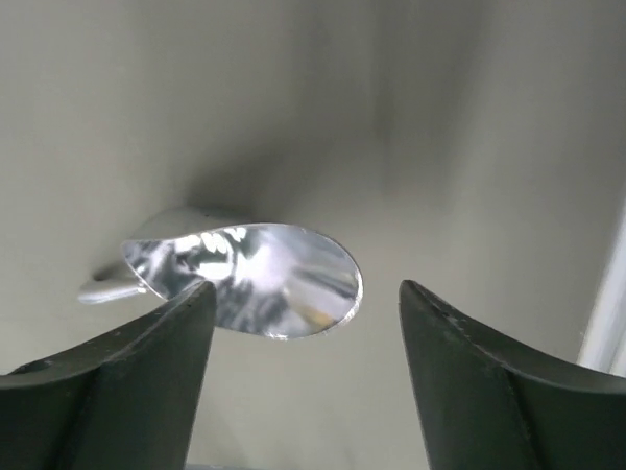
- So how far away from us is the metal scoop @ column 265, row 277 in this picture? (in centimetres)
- Roughly 18.2 centimetres.
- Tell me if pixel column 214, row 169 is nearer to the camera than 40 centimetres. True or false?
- True.
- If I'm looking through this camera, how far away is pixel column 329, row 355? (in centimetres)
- Roughly 24.7 centimetres.
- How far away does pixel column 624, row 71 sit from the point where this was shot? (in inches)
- Roughly 5.4 inches.
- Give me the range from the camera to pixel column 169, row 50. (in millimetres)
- Roughly 156 millimetres.
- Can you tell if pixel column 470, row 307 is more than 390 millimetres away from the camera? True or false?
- False.
